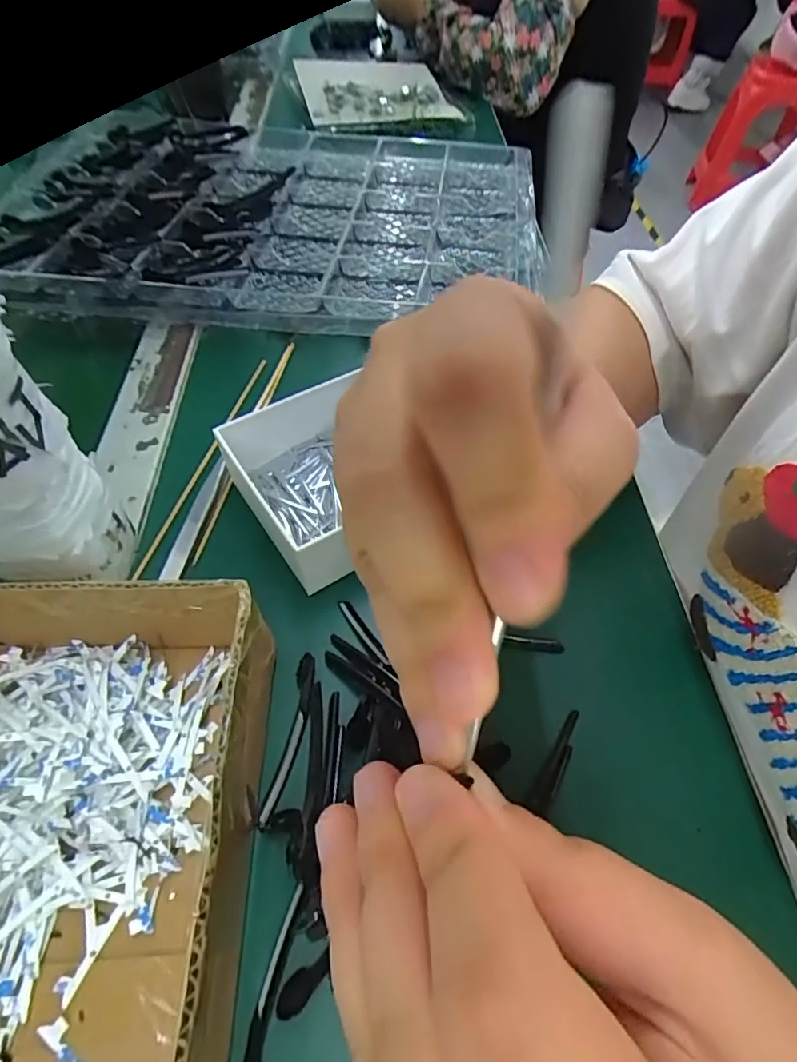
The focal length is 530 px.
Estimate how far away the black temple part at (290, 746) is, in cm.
23.7
